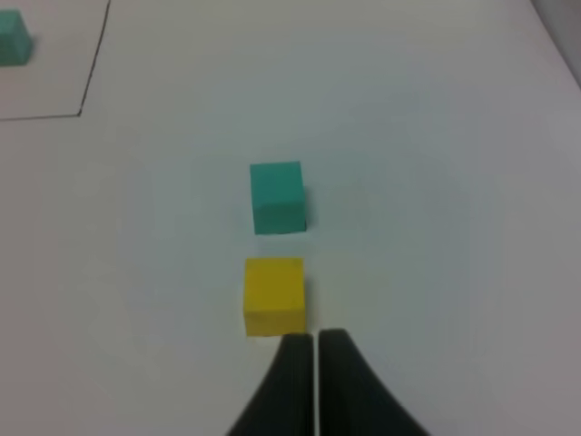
What's the distance between the gripper's fingertips and the teal cube at (277,196), in centimetres? A rough figure will do. Spell it out.
Answer: thirty centimetres
find the forward offset of the yellow cube at (274,294) from the fingertips along the gripper's pointing direction
Use centimetres. A rough figure will do. Spell it out.
Answer: twenty-two centimetres
